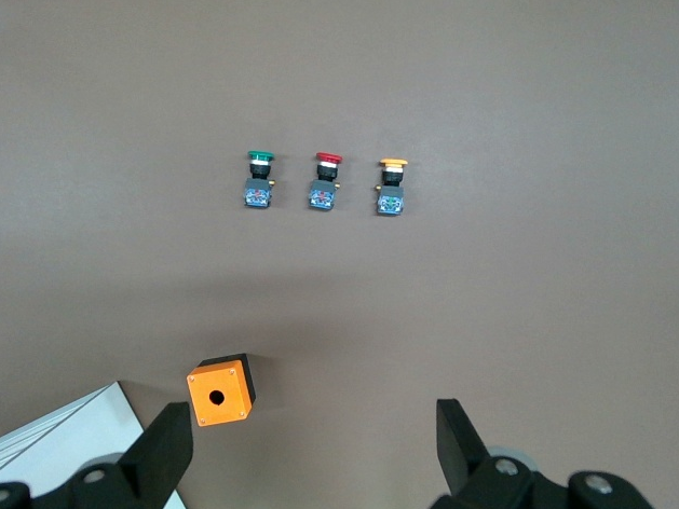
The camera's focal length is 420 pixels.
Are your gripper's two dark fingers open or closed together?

Open, spread apart

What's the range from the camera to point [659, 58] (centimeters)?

58.0 cm, roughly.

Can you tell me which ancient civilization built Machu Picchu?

The Inca

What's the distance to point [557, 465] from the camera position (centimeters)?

Looks like 65.0 cm.

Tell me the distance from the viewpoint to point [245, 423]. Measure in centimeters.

66.3 cm from the camera.

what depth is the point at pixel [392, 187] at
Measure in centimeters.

I'd estimate 59.2 cm.

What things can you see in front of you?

Three small parts with coloured tops and blue bases, an orange and black box with a hole, a white panel, black gripper fingers

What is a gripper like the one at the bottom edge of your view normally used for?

Grasping and holding objects

